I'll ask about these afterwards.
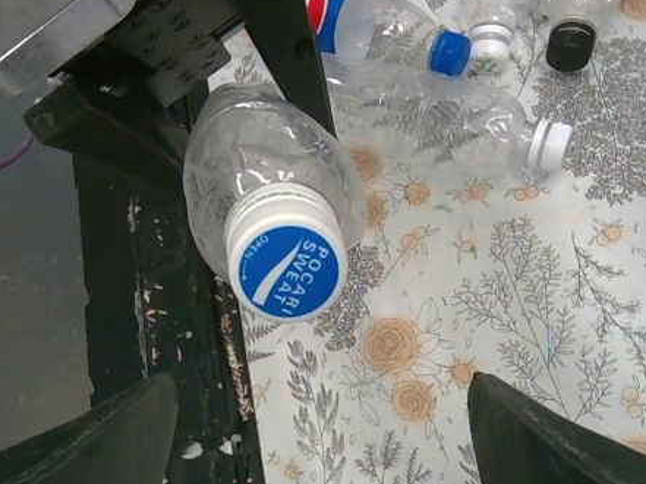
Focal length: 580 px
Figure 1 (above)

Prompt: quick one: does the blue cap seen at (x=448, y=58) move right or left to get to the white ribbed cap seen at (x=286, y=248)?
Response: left

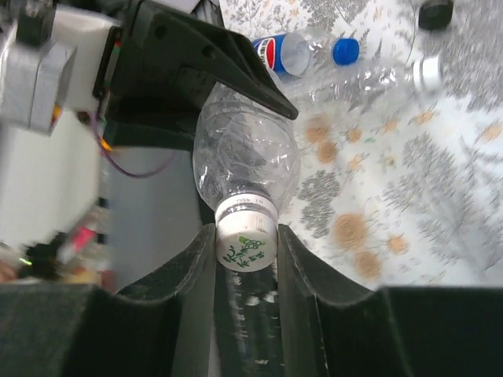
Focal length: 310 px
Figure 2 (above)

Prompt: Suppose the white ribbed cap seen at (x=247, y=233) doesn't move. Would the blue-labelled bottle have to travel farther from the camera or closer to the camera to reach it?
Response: closer

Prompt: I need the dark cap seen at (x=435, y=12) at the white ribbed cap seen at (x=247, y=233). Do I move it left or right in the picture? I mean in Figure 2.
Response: left

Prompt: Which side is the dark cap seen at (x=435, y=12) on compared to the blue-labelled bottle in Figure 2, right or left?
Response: right

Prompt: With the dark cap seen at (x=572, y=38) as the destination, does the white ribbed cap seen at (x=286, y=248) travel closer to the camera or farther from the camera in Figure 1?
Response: farther

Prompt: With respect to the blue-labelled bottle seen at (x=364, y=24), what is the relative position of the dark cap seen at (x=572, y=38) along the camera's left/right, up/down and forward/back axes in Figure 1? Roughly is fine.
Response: right by 5 inches, then down by 1 inch, then back by 2 inches

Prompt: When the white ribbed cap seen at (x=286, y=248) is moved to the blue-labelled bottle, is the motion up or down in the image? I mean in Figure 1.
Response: up

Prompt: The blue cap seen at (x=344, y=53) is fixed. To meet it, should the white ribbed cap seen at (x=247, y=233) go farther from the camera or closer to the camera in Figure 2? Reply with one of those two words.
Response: farther

